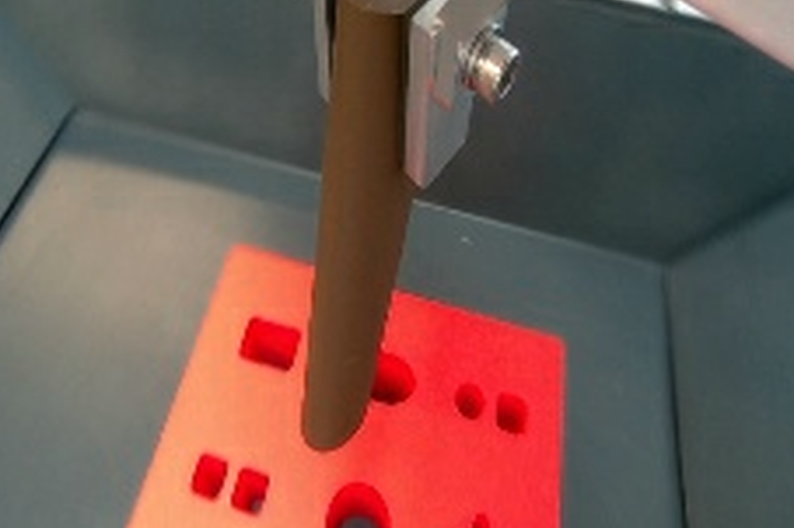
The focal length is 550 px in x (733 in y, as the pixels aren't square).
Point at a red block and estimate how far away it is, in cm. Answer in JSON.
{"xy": [445, 498], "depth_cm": 30.5}
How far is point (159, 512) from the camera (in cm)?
29.9
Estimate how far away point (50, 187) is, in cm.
46.7
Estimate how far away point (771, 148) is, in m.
0.372
